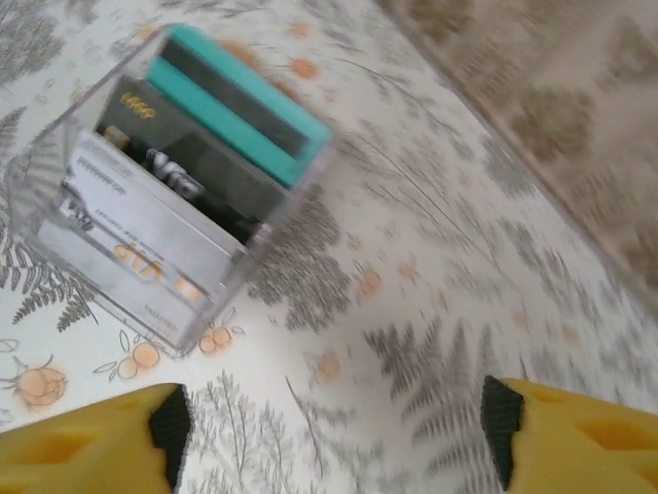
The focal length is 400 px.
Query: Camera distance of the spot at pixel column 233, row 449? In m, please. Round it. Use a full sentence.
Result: The camera is separated from the spot at pixel column 233, row 449 by 0.20 m.
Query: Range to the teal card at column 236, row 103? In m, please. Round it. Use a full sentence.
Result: Measured from the camera, the teal card at column 236, row 103 is 0.19 m away.
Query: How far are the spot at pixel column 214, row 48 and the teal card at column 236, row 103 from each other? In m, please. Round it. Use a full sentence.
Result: In the real scene, the spot at pixel column 214, row 48 and the teal card at column 236, row 103 are separated by 0.03 m, point to point.
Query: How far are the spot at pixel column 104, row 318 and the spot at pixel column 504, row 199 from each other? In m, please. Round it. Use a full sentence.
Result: The Euclidean distance from the spot at pixel column 104, row 318 to the spot at pixel column 504, row 199 measures 0.28 m.
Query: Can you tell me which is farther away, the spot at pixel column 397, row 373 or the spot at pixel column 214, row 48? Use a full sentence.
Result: Given the spot at pixel column 397, row 373 and the spot at pixel column 214, row 48, the farther one from the lens is the spot at pixel column 397, row 373.
